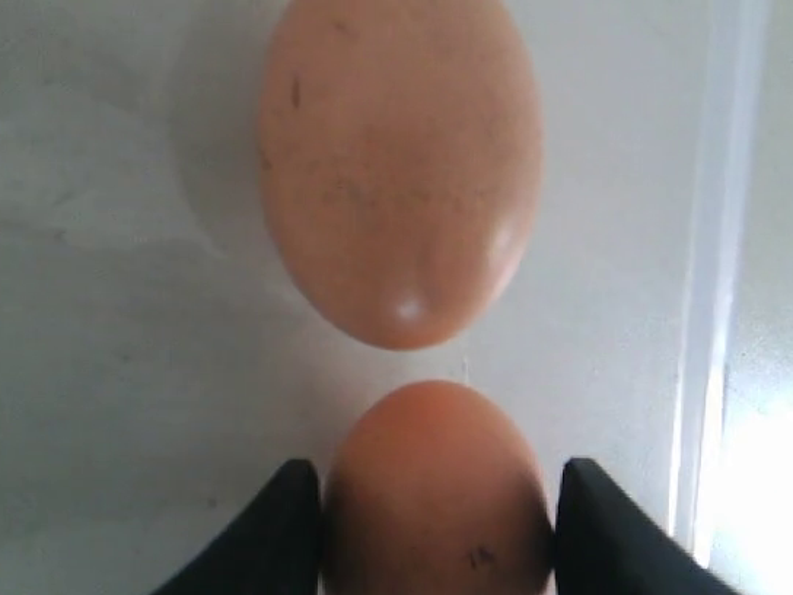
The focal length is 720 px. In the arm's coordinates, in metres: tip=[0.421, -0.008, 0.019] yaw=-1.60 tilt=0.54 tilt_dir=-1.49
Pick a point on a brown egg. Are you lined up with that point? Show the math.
Brown egg: at (433, 547)
Going straight down, the gripper lands at: (439, 511)
Error right in the image ≈ -0.010 m
Error up in the image ≈ 0.006 m, after correcting for the viewing angle (in raw pixels, the point is below the landing spot)
Image right, in the arm's axes = (cos(yaw), sin(yaw)) = (cos(-1.60), sin(-1.60)) = (-0.029, -1.000)
Image up, in the arm's axes = (-sin(yaw), cos(yaw)) = (1.000, -0.029)
Move = error right × image right + error up × image up = -0.010 × (-0.029, -1.000) + 0.006 × (1.000, -0.029) = (0.006, 0.010) m
Target = tip + move = (0.421, -0.008) + (0.006, 0.010) = (0.427, 0.002) m
Length of the move = √(0.006² + 0.010²) = 0.012 m
Lined up (within 0.02 m)? 0.012 < 0.02, so yes
